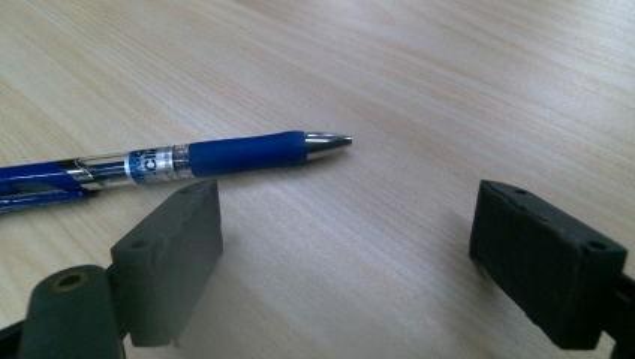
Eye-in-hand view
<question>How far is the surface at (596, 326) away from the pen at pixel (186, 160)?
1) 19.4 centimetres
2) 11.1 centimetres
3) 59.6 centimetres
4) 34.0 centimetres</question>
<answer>2</answer>
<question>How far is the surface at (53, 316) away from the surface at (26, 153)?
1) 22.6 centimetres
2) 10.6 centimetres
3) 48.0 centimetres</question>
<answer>2</answer>
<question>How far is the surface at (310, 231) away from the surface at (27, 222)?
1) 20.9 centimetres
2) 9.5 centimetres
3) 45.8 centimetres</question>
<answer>2</answer>
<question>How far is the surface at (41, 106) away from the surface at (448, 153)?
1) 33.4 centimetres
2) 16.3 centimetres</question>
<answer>2</answer>
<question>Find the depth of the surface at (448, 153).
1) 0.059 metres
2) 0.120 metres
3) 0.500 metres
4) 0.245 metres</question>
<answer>2</answer>
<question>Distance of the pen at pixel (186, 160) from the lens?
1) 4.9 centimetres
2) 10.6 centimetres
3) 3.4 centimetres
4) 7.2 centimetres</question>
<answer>2</answer>
